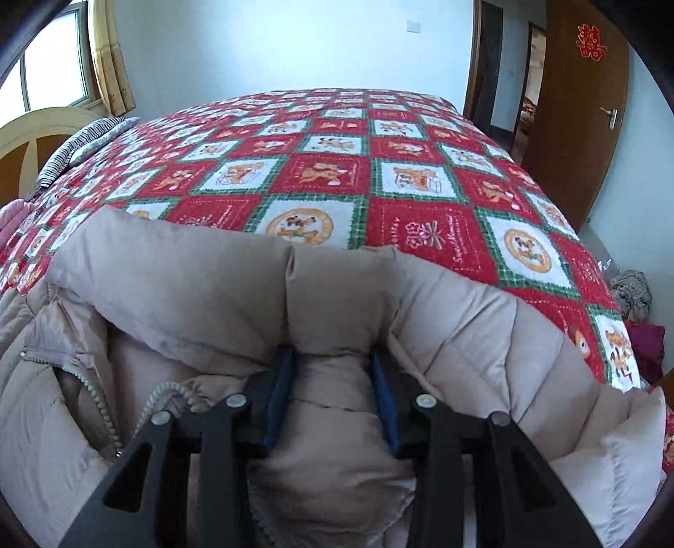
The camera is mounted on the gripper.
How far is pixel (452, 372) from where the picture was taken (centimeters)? 9.8 cm
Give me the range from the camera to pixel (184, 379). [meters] 0.104 m
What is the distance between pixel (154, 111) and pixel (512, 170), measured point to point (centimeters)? 251.7 cm
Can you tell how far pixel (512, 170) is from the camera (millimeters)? 290 mm
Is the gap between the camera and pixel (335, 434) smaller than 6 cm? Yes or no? No
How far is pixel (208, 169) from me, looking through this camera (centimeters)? 28.1 cm
